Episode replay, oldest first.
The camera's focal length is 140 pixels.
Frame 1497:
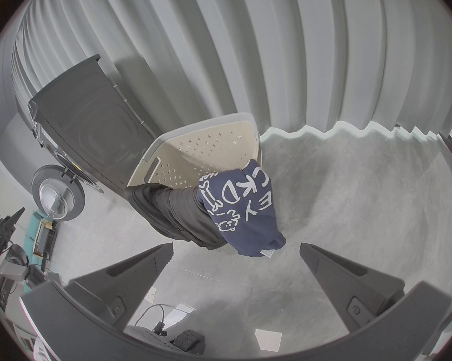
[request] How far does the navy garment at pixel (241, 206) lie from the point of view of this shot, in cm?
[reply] 21.9 centimeters
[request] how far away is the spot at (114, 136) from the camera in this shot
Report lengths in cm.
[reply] 52.1 centimeters
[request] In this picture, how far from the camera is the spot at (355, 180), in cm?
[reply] 44.9 centimeters
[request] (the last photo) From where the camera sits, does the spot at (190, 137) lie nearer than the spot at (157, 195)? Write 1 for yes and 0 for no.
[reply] 0
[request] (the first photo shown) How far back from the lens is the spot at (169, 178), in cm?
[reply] 51.4 centimeters
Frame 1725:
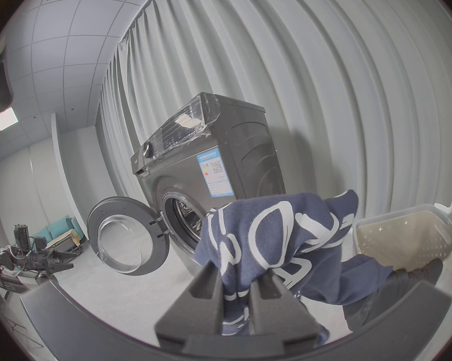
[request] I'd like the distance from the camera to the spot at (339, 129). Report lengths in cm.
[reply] 53.3 centimeters
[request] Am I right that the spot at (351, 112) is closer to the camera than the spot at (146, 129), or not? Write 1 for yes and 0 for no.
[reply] 1
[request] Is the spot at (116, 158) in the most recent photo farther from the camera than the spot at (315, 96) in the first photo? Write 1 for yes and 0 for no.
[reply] 1
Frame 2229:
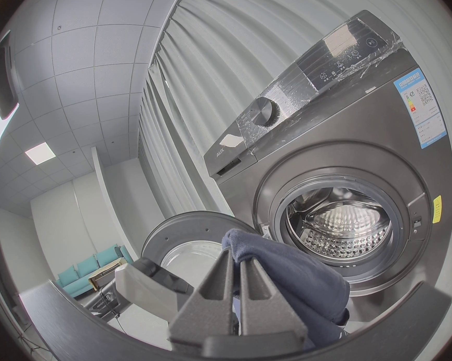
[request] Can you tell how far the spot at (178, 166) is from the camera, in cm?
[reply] 154.2 centimeters
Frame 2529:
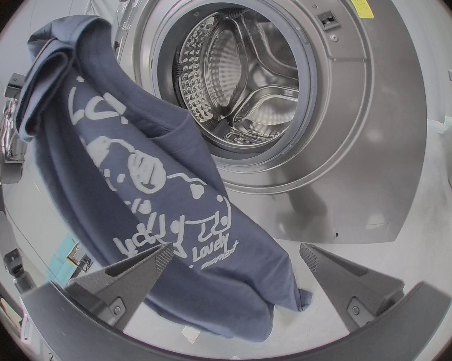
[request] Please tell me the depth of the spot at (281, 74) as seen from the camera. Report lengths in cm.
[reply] 32.2 centimeters
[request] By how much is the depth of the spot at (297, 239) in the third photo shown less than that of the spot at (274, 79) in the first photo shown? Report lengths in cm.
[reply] 12.1 centimeters
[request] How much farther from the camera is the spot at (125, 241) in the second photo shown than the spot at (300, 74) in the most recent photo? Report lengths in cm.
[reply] 44.2 centimeters
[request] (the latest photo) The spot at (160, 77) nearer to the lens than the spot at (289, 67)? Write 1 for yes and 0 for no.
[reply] 1
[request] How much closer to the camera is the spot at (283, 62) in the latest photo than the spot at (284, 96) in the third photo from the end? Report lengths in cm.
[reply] 32.7 centimeters
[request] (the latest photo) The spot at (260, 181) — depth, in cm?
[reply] 27.8 centimeters
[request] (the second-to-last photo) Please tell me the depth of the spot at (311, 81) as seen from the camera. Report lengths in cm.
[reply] 16.5 centimeters
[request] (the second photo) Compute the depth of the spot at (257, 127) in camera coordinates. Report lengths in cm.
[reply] 44.7 centimeters
